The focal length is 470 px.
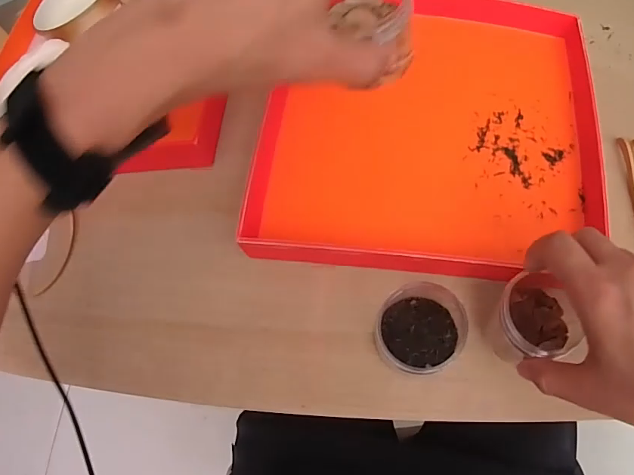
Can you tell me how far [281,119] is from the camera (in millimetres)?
422

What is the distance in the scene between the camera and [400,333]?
1.126 ft

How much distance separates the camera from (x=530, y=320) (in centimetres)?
31.2

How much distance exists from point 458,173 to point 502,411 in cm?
20.4

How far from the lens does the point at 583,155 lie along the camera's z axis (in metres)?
0.378

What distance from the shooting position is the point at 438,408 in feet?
1.098

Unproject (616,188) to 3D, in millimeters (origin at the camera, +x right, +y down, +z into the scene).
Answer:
(283, -57, 381)

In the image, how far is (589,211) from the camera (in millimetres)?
361

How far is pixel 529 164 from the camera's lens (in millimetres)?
386

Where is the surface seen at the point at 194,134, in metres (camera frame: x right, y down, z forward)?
(-0.108, -0.091, 0.390)

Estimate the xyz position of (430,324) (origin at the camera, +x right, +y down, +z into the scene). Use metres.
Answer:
(0.085, 0.065, 0.339)

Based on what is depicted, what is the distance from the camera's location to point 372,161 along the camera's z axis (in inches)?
15.80

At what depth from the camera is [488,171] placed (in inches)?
15.23
